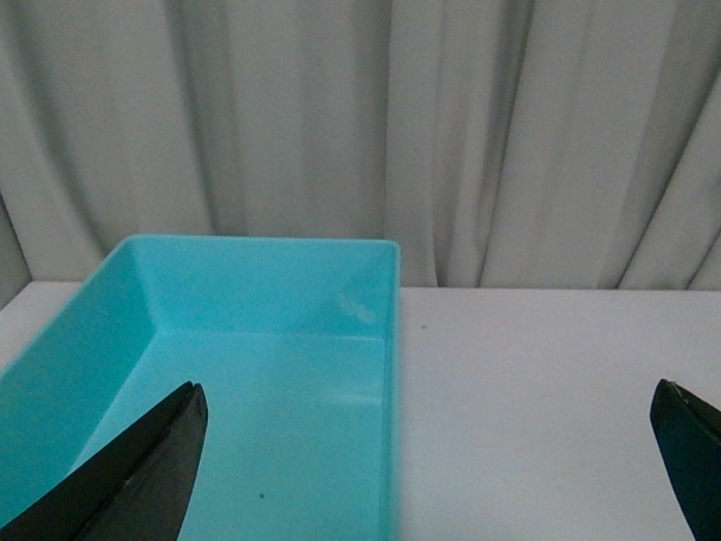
Question: What's the distance from my viewpoint to the spot at pixel [174, 247], in centimetres? Round it. Say it as you would aloud.
Answer: forty-nine centimetres

Question: What's the distance from my viewpoint to the spot at pixel [22, 4], in centimetres? Round it. Say it as you would aloud.
Answer: forty-seven centimetres

Question: What's the distance from my viewpoint to the spot at pixel [309, 199], in centimetres? Round it. Say it as you would aloud.
Answer: fifty-five centimetres

Question: What's the distance from my viewpoint to the spot at pixel [35, 351], in centimetres? Round it. Say it as you would aloud.
Answer: thirty-seven centimetres

Question: What's the distance from my viewpoint to the spot at pixel [174, 224], in centimetres? Round it. Say it as you would aloud.
Answer: fifty-six centimetres

